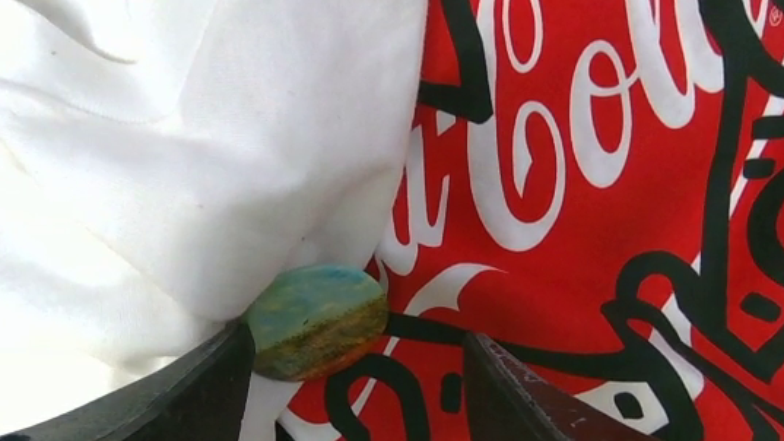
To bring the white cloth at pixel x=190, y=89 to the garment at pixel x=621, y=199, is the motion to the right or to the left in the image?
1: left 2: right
2
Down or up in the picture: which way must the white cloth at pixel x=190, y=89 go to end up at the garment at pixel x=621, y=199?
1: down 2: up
1
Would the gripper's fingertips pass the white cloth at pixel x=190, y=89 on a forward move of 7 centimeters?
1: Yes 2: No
1
